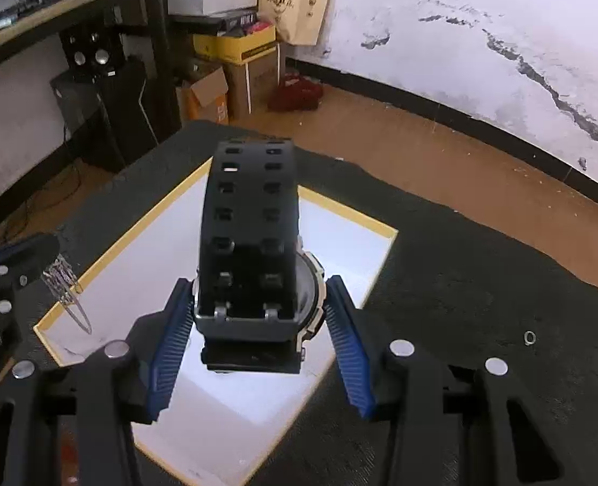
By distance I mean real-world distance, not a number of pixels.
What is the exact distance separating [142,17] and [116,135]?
21.27 inches

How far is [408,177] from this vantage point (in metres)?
1.221

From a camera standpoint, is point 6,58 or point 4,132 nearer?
point 6,58

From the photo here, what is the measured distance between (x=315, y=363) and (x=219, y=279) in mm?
289

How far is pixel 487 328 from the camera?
0.388 metres

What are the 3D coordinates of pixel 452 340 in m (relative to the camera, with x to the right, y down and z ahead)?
(0.199, 0.129, 0.379)

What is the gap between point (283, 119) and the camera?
139.2 cm

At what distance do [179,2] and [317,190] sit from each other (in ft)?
3.477

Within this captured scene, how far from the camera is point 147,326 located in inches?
3.35

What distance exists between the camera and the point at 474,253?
460 mm

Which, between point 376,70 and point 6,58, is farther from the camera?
point 376,70

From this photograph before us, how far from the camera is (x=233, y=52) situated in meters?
1.098

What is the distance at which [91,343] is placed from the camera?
324mm

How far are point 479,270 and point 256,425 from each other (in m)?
0.370

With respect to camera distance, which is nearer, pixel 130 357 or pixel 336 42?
pixel 130 357

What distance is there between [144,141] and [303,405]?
108.7 centimetres

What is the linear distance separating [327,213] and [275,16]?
1.359 meters

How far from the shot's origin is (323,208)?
0.364 metres

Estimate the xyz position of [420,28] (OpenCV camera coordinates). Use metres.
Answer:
(0.577, -0.924, 1.163)

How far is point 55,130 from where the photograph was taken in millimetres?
1004

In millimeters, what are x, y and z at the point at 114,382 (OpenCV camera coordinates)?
(-42, 34, 63)

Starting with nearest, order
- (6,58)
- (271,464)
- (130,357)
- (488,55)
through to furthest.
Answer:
(130,357)
(271,464)
(6,58)
(488,55)

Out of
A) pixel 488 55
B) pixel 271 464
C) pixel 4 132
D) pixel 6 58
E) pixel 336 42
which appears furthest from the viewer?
pixel 336 42
